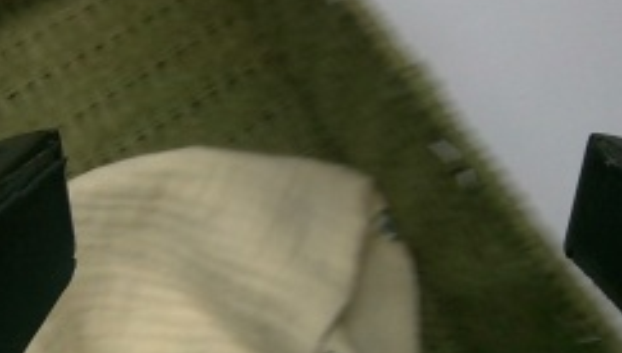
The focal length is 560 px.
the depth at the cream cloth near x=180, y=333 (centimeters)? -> 20.9 centimeters
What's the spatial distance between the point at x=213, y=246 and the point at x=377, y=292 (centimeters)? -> 6.9 centimeters
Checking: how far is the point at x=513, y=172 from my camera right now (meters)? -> 0.252 meters
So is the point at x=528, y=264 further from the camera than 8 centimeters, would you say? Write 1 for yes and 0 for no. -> 1
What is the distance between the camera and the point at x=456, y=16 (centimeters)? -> 27.4 centimeters
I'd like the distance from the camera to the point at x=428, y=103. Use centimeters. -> 13.5 centimeters
